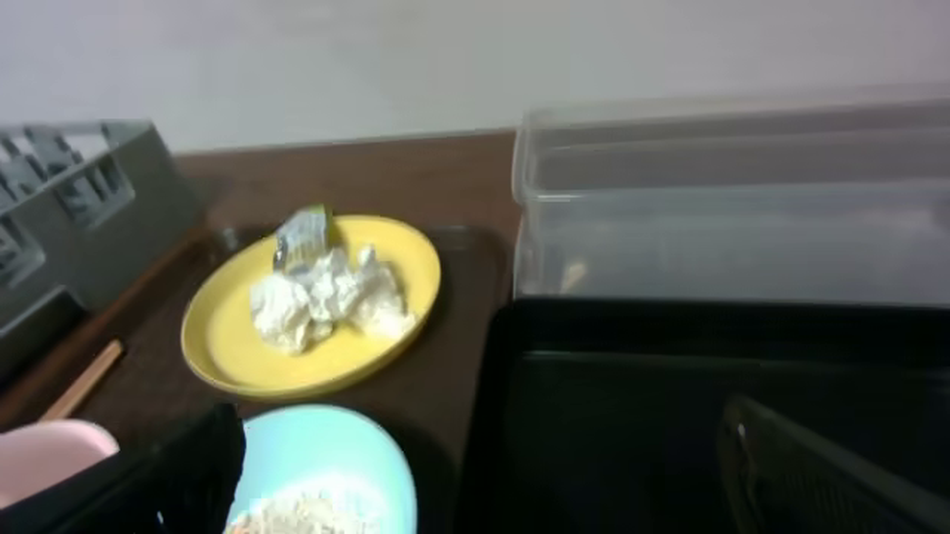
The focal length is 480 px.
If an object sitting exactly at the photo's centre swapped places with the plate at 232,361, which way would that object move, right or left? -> left
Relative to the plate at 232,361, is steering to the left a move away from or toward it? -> toward
